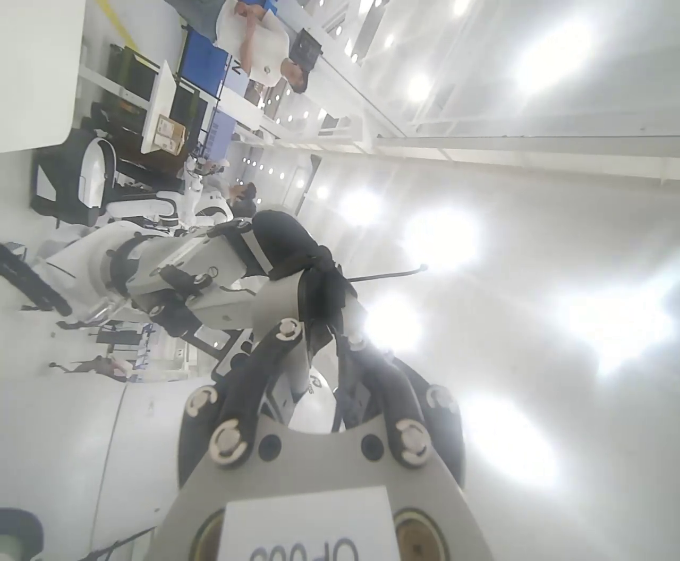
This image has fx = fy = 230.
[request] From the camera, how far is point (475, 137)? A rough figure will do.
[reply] 11 ft
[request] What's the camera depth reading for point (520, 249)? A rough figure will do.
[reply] 10 ft
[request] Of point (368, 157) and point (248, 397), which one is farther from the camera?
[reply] point (368, 157)
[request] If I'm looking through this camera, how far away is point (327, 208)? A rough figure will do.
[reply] 19 ft
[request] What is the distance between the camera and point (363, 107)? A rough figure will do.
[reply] 16 ft
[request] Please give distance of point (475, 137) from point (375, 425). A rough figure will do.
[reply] 15 ft
